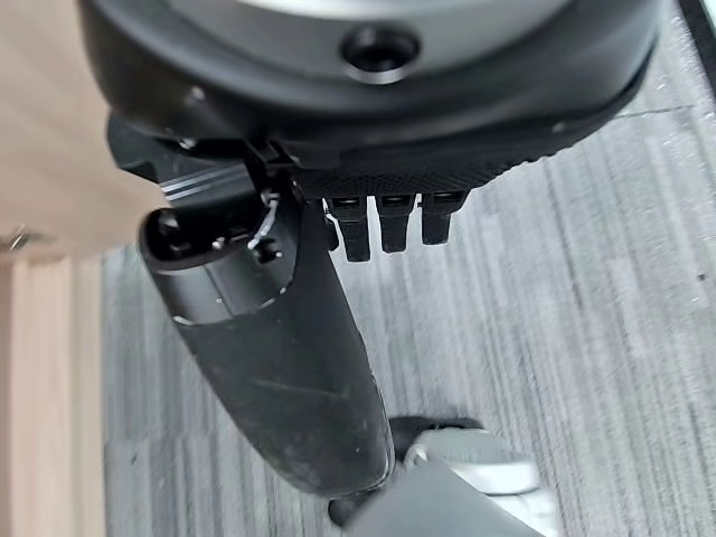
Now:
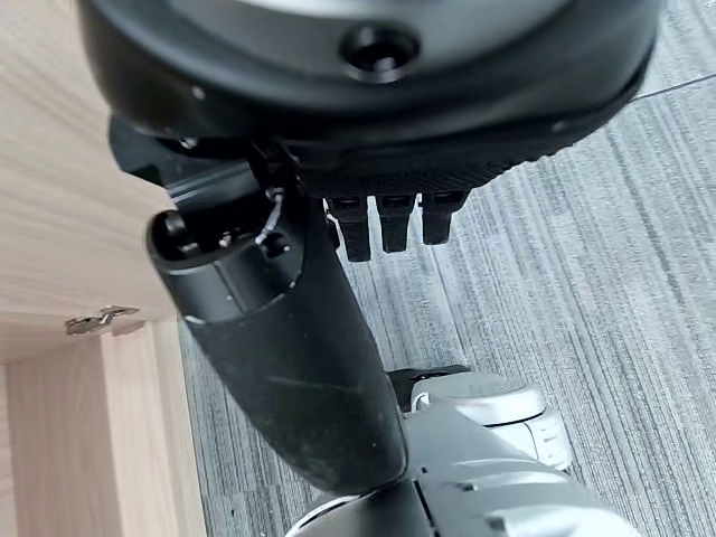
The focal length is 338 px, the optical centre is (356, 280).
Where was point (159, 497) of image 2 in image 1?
[55, 435]
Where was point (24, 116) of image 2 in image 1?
out of view
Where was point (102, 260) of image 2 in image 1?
[18, 168]
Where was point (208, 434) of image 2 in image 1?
[118, 380]
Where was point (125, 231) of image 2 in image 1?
[45, 139]
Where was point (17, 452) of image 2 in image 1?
out of view
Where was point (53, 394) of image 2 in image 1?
out of view
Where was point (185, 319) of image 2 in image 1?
on the gripper
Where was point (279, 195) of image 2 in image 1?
on the gripper
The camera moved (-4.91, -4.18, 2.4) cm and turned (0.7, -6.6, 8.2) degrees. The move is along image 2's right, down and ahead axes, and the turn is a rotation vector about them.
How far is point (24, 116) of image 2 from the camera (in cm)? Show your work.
Same point in image 1: out of view, so can't triangulate
Depth ≈ 20.0 cm
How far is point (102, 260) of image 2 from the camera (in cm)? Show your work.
Same point in image 1: (18, 168)
Lens distortion: small
With the camera's turn undone = (18, 168) rotated by (-0.7, 6.6, -8.2) degrees = (78, 225)
Shift in y = 225 − 260 = -35 px
Pixels from centre = 225 − 280 = -55 px
Depth = (focal length × move down − pixels from centre × move ahead) / shift = (338 × (-4.18) − (-55) × 2.4) / (-35) = (-1412.84 − (-132)) / (-35) = -1280.84 / (-35) = 36.6 cm
